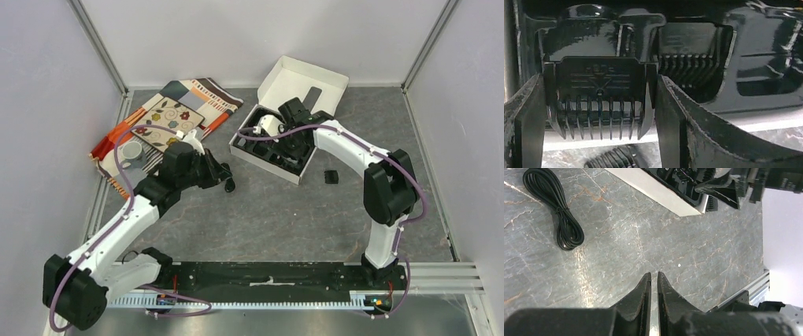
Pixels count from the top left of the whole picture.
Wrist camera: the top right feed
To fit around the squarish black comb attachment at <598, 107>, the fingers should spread 3.9 cm.
